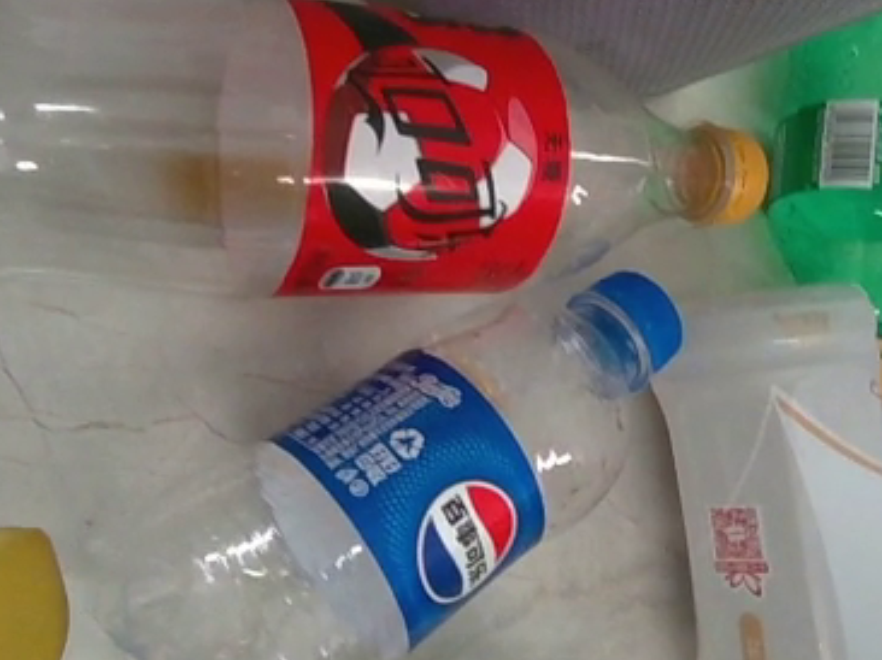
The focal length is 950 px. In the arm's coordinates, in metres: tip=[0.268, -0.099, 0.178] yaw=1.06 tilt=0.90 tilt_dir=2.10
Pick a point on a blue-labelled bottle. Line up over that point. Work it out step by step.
Blue-labelled bottle: pixel (406, 509)
Going straight down, the gripper lands at: (170, 537)
Offset right in the image ≈ 0.039 m
Offset up in the image ≈ 0.006 m
Image right, in the arm's axes = (cos(yaw), sin(yaw)) = (cos(1.06), sin(1.06)) = (0.489, 0.872)
Image up, in the arm's axes = (-sin(yaw), cos(yaw)) = (-0.872, 0.489)
Move = offset right × image right + offset up × image up = 0.039 × (0.489, 0.872) + 0.006 × (-0.872, 0.489) = (0.014, 0.037) m
New position = tip + move = (0.268, -0.099) + (0.014, 0.037) = (0.282, -0.062) m
Length of the move = √(0.014² + 0.037²) = 0.040 m
Lined up to begin with (within 0.02 m)? 0.040 ≥ 0.02, so no
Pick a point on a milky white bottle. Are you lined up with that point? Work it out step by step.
Milky white bottle: pixel (803, 533)
Going straight down, the gripper lands at: (170, 537)
Offset right in the image ≈ 0.158 m
Offset up in the image ≈ -0.001 m
Image right, in the arm's axes = (cos(yaw), sin(yaw)) = (cos(1.06), sin(1.06)) = (0.489, 0.872)
Image up, in the arm's axes = (-sin(yaw), cos(yaw)) = (-0.872, 0.489)
Move = offset right × image right + offset up × image up = 0.158 × (0.489, 0.872) + (-0.001) × (-0.872, 0.489) = (0.078, 0.137) m
New position = tip + move = (0.268, -0.099) + (0.078, 0.137) = (0.346, 0.038) m
Length of the move = √(0.078² + 0.137²) = 0.158 m
Lined up (within 0.02 m)? 0.158 ≥ 0.02, so no
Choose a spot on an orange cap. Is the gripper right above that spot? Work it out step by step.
Orange cap: pixel (724, 177)
Going straight down, the gripper lands at: (170, 537)
Offset right in the image ≈ 0.145 m
Offset up in the image ≈ 0.100 m
Image right, in the arm's axes = (cos(yaw), sin(yaw)) = (cos(1.06), sin(1.06)) = (0.489, 0.872)
Image up, in the arm's axes = (-sin(yaw), cos(yaw)) = (-0.872, 0.489)
Move = offset right × image right + offset up × image up = 0.145 × (0.489, 0.872) + 0.100 × (-0.872, 0.489) = (-0.016, 0.175) m
New position = tip + move = (0.268, -0.099) + (-0.016, 0.175) = (0.252, 0.076) m
Length of the move = √((-0.016)² + 0.175²) = 0.176 m
Lined up (within 0.02 m)? 0.176 ≥ 0.02, so no
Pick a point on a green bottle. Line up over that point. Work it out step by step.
Green bottle: pixel (856, 136)
Going straight down, the gripper lands at: (170, 537)
Offset right in the image ≈ 0.203 m
Offset up in the image ≈ 0.123 m
Image right, in the arm's axes = (cos(yaw), sin(yaw)) = (cos(1.06), sin(1.06)) = (0.489, 0.872)
Image up, in the arm's axes = (-sin(yaw), cos(yaw)) = (-0.872, 0.489)
Move = offset right × image right + offset up × image up = 0.203 × (0.489, 0.872) + 0.123 × (-0.872, 0.489) = (-0.008, 0.237) m
New position = tip + move = (0.268, -0.099) + (-0.008, 0.237) = (0.260, 0.138) m
Length of the move = √((-0.008)² + 0.237²) = 0.237 m
Lined up to begin with (within 0.02 m)? 0.237 ≥ 0.02, so no
